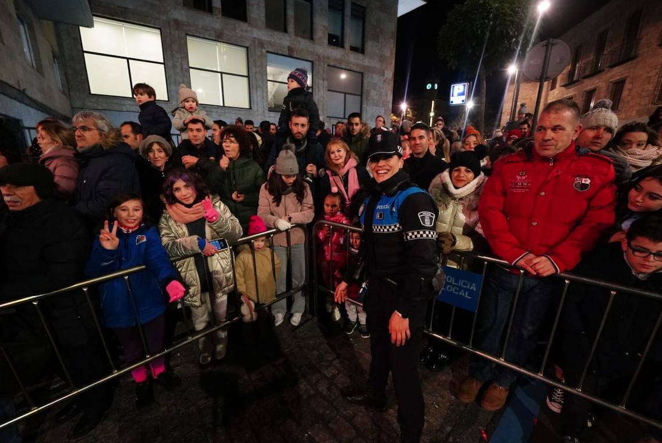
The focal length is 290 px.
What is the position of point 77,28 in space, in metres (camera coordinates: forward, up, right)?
(11.48, 7.50, -9.90)

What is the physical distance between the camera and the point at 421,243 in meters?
2.02

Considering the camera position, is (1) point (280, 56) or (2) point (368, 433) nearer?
(2) point (368, 433)

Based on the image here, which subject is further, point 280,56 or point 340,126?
point 280,56

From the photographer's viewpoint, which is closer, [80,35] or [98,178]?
[98,178]

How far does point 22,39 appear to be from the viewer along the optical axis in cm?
902

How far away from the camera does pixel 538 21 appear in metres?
16.0

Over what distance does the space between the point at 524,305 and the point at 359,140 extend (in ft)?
14.1

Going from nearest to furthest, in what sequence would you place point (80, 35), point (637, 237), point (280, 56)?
point (637, 237) < point (80, 35) < point (280, 56)

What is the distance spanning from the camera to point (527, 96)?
30573 millimetres

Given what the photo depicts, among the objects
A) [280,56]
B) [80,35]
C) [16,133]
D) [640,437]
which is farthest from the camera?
[280,56]

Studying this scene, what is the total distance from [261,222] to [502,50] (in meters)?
20.9

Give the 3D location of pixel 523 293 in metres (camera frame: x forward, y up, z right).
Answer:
(2.70, -0.67, 1.79)

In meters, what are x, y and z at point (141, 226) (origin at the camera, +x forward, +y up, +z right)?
(2.85, -0.05, -1.86)

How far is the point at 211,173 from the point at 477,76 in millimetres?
24220

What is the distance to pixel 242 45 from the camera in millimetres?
14483

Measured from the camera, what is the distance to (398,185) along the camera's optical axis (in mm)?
2181

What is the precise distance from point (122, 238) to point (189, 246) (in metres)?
0.58

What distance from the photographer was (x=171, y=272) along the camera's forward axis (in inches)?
108

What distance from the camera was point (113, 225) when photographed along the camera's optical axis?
2729mm

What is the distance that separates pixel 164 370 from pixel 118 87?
1376 centimetres

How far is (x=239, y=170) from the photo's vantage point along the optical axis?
4.13 meters

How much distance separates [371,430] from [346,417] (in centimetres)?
25
